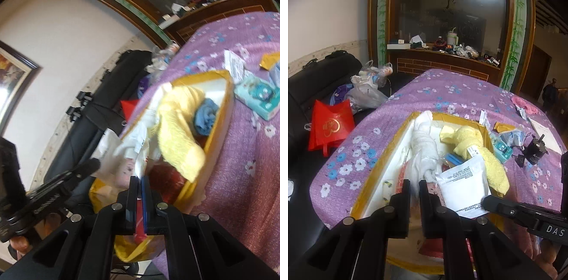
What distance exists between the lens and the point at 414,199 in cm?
13.3

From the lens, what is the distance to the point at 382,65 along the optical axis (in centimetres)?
143.7

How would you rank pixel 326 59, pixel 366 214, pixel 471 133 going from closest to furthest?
pixel 366 214, pixel 471 133, pixel 326 59

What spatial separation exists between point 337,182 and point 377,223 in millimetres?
183

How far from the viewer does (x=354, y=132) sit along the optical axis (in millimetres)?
285

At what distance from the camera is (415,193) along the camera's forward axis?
0.136 meters

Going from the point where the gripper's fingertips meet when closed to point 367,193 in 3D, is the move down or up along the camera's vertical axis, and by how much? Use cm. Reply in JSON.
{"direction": "down", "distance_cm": 3.0}

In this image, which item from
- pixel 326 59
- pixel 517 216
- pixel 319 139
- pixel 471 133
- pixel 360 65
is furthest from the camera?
pixel 360 65

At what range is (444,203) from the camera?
152 millimetres

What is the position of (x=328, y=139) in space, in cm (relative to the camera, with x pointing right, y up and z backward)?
(-53.1, 1.3, -56.0)

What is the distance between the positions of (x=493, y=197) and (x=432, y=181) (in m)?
0.081

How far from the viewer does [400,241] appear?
13.1 cm

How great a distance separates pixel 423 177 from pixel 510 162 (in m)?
0.252

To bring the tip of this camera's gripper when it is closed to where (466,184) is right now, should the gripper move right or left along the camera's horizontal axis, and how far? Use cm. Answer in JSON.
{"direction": "right", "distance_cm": 6.5}

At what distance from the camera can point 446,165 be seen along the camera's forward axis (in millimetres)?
220

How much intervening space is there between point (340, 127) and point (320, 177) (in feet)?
1.618

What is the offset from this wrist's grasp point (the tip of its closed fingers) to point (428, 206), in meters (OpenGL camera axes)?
(0.016, -0.002, 0.045)

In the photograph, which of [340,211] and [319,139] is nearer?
[340,211]

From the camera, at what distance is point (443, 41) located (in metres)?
1.101

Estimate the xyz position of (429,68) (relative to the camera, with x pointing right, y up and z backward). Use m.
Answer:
(0.034, 0.742, -1.234)

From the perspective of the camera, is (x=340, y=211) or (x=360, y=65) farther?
(x=360, y=65)

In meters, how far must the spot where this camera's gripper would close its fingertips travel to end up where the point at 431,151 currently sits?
0.077

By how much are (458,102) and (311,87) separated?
104.7cm

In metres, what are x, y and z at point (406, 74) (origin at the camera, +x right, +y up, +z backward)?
(-0.219, 0.741, -1.339)

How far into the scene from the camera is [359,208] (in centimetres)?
13.7

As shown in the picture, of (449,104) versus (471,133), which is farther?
(449,104)

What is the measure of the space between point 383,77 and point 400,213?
124.0cm
